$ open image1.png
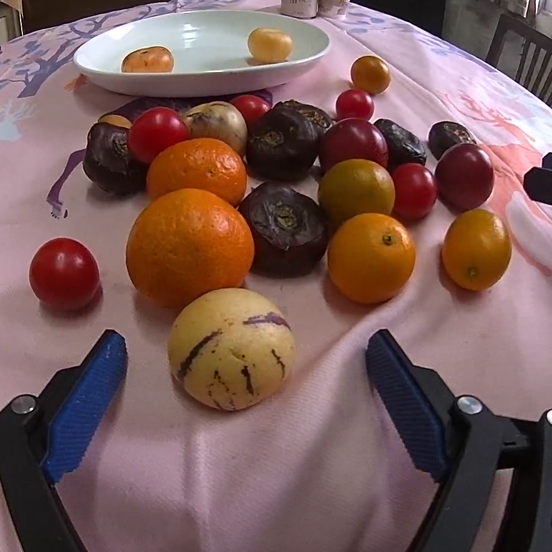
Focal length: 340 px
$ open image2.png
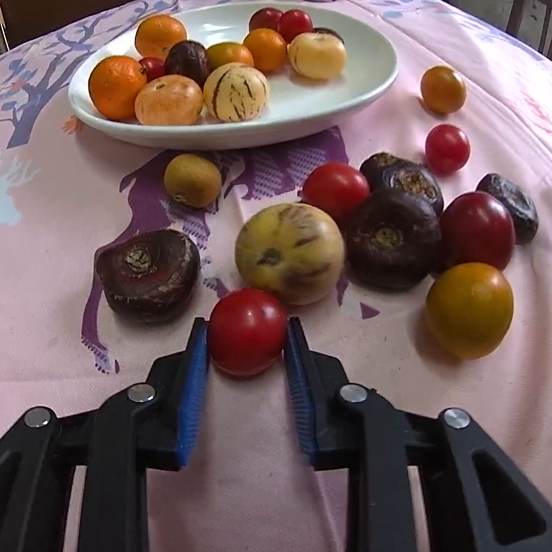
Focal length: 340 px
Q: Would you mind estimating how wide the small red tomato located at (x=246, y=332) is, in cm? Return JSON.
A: {"estimate_cm": 2.6}
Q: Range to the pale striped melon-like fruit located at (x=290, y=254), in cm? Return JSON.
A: {"estimate_cm": 11.5}
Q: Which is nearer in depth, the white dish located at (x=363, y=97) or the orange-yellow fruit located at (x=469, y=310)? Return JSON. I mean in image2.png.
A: {"estimate": "orange-yellow fruit"}
